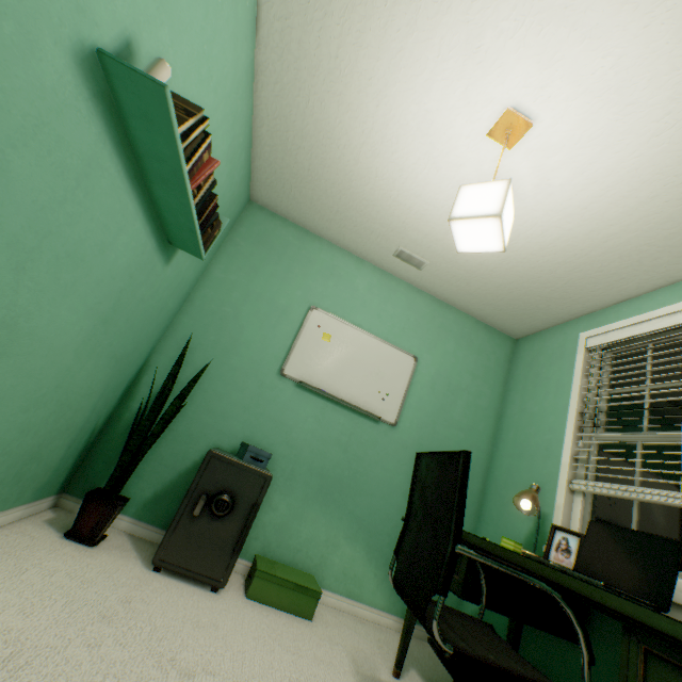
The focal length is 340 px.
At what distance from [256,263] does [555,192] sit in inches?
81.0

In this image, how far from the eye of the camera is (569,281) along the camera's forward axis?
92.7 inches

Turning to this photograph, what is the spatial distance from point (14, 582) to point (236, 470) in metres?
0.92

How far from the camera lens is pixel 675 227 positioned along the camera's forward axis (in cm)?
176

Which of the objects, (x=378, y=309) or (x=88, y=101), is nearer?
(x=88, y=101)

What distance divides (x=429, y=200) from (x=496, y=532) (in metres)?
2.36

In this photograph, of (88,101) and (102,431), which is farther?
(102,431)

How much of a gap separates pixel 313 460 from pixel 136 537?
1153 mm

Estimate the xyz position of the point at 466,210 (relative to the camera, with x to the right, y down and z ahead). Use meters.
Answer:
(0.50, -0.52, 1.36)

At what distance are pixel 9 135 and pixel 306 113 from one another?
5.06 ft

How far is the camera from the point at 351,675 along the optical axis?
1547 mm

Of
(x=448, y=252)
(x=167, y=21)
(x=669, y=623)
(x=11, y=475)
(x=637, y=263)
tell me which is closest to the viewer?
(x=669, y=623)

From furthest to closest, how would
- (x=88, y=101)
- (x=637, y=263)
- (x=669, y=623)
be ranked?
(x=637, y=263) > (x=88, y=101) > (x=669, y=623)

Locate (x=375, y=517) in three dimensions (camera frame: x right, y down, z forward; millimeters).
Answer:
(252, 1281, 2477)

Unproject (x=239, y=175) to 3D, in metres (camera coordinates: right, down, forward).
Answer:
(-0.71, -1.15, 2.37)

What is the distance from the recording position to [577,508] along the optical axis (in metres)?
2.06

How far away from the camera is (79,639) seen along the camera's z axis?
3.59 feet

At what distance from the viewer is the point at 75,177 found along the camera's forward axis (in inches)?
41.4

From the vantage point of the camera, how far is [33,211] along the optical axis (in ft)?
3.18

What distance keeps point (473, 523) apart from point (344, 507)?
106cm

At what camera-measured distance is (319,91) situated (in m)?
1.83

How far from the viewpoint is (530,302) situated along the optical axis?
2.69 m

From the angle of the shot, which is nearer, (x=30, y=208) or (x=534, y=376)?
(x=30, y=208)
